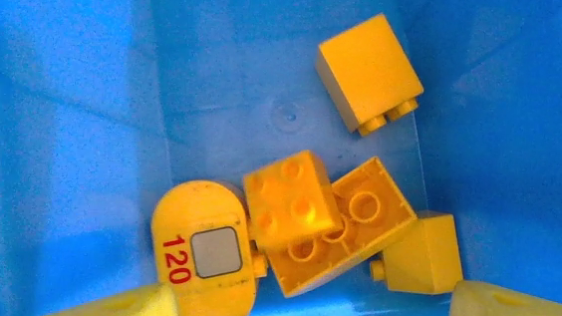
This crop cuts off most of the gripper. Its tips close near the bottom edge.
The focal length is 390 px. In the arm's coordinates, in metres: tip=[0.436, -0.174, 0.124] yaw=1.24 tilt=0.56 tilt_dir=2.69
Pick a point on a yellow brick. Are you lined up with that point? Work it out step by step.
Yellow brick: at (379, 216)
Where the gripper would land: (301, 261)
Error right in the picture ≈ 0.031 m
Error up in the picture ≈ 0.018 m
Picture right, in the arm's axes = (cos(yaw), sin(yaw)) = (cos(1.24), sin(1.24)) = (0.325, 0.946)
Picture up, in the arm's axes = (-sin(yaw), cos(yaw)) = (-0.946, 0.325)
Move = error right × picture right + error up × picture up = 0.031 × (0.325, 0.946) + 0.018 × (-0.946, 0.325) = (-0.007, 0.035) m
New position = tip + move = (0.436, -0.174) + (-0.007, 0.035) = (0.429, -0.139) m
Distance to move = √((-0.007)² + 0.035²) = 0.036 m
Lined up (within 0.02 m)? 0.036 ≥ 0.02, so no
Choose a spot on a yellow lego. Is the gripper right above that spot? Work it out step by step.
Yellow lego: at (365, 70)
Where the gripper would land: (301, 261)
Error right in the picture ≈ 0.028 m
Error up in the picture ≈ 0.079 m
Picture right, in the arm's axes = (cos(yaw), sin(yaw)) = (cos(1.24), sin(1.24)) = (0.325, 0.946)
Picture up, in the arm's axes = (-sin(yaw), cos(yaw)) = (-0.946, 0.325)
Move = error right × picture right + error up × picture up = 0.028 × (0.325, 0.946) + 0.079 × (-0.946, 0.325) = (-0.066, 0.052) m
New position = tip + move = (0.436, -0.174) + (-0.066, 0.052) = (0.370, -0.122) m
Distance to move = √((-0.066)² + 0.052²) = 0.084 m
Lined up (within 0.02 m)? 0.084 ≥ 0.02, so no
